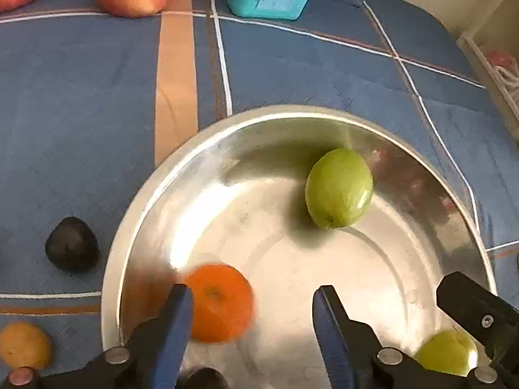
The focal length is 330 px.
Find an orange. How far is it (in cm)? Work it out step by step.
Pixel: (221, 291)
Endpoints: (215, 263), (225, 341)
Size in the image = √((225 − 215)² + (341 − 263)²) = 79 px
True size ≈ 3.6 cm
Depth = focal length × true size ÷ size in the image = 330 × 3.6 ÷ 79 = 15.0 cm
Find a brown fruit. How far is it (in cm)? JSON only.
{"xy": [21, 343], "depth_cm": 11.1}
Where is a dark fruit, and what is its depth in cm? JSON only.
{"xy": [70, 247], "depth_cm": 13.8}
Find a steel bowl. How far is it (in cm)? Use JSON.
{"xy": [227, 198], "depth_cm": 18.4}
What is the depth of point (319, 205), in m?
0.180
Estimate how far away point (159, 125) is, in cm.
18.9
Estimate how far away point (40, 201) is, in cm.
15.6
